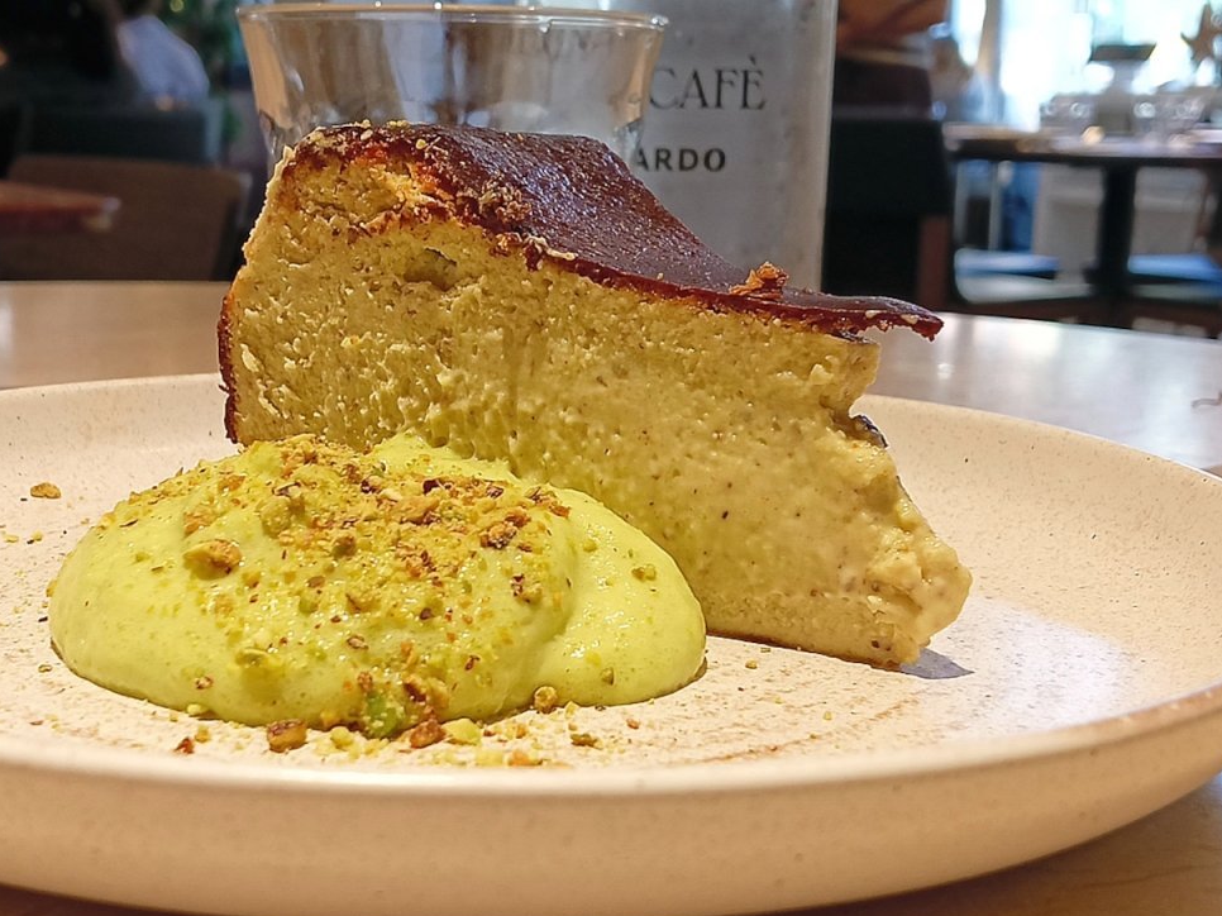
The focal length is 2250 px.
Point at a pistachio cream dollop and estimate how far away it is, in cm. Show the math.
Pixel: (368, 591)
Endpoints: (53, 581), (696, 604)
Span in pixels = sqrt((696 - 53)^2 + (604 - 581)^2) = 643 px
Actual span ≈ 7.8 cm
Depth = focal length * actual span / span in pixels = 2250 * 7.8 / 643 = 27.3 cm
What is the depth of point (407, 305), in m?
0.328
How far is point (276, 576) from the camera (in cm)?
27.2
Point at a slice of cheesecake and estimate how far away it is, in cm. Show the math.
Pixel: (591, 367)
Endpoints: (270, 204), (968, 573)
Span in pixels = sqrt((968 - 270)^2 + (573 - 204)^2) = 790 px
Actual span ≈ 11.0 cm
Depth = focal length * actual span / span in pixels = 2250 * 11.0 / 790 = 31.3 cm
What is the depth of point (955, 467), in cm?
34.7
